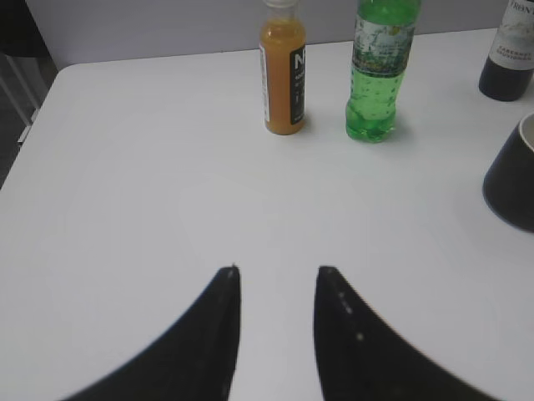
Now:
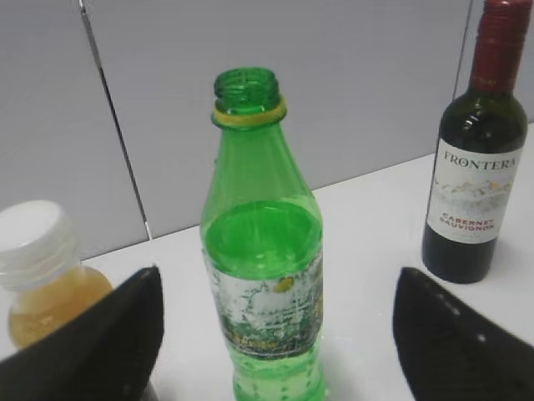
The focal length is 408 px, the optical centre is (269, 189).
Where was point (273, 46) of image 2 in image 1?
out of view
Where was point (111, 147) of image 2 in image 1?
out of view
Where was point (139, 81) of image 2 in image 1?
out of view
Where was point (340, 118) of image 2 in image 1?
out of view
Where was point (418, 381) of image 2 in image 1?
on the gripper
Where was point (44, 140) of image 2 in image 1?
out of view
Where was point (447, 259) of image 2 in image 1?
[495, 80]
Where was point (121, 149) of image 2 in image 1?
out of view
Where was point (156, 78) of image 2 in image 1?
out of view
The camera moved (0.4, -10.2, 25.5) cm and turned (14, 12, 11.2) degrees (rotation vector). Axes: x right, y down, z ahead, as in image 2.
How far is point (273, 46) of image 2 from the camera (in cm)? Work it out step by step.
Match in image 1: out of view, so can't triangulate
Depth by eye: about 38.3 cm
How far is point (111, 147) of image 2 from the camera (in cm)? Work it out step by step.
Match in image 1: out of view, so can't triangulate
Depth by eye: about 37.3 cm
